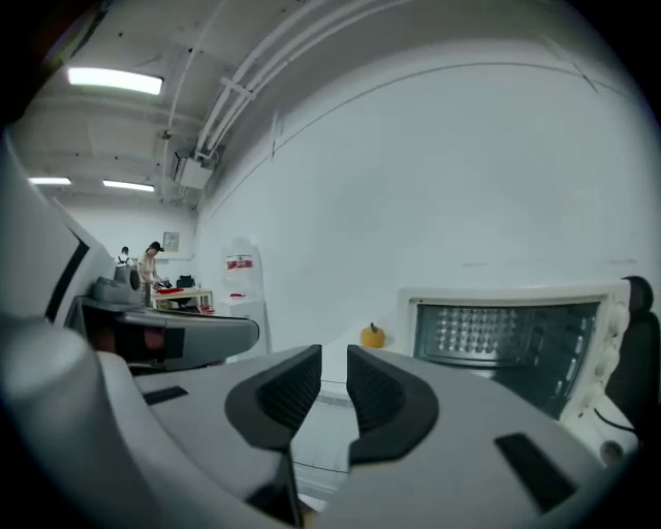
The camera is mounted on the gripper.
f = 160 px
Could you check if the spot at [228, 199] is closer to the camera than 4000 millimetres? (yes/no) Answer: Yes.
how far away is the spot at [364, 209] from the camera in this shot
Use mm. A rough figure will do. Answer: 680 millimetres.
Estimate the true distance between the spot at [263, 304] and the spot at [228, 199]. Use mm. A rough figure will do. Answer: 1571 millimetres.
From where this photo was taken, how far away is the spot at [263, 304] (mm)? A rough figure will do. Answer: 1145 millimetres.
Tell me the distance from the camera to the spot at [313, 200]. Use mm. A rough figure will do. Answer: 862 millimetres.
Estimate the distance between the camera and the spot at [280, 213]. Use mm. A rough figure will do. Answer: 1043 millimetres.
What's the distance between the spot at [364, 209] and the spot at [339, 370] (mm)? A rough figure will do. Answer: 645 millimetres.
